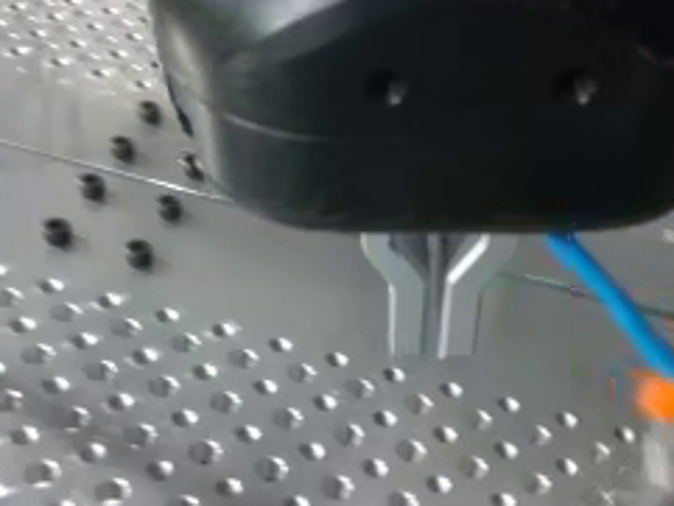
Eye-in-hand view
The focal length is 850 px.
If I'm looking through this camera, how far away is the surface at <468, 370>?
about 11.6 in
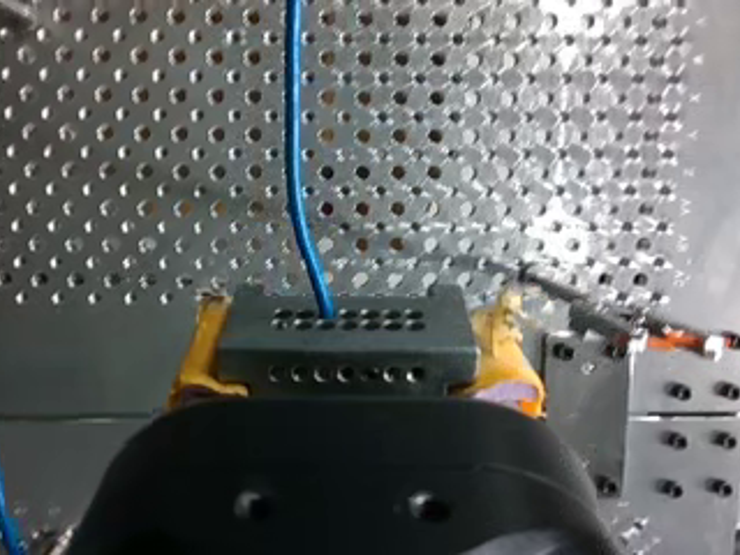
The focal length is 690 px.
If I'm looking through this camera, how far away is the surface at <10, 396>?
about 15.4 in
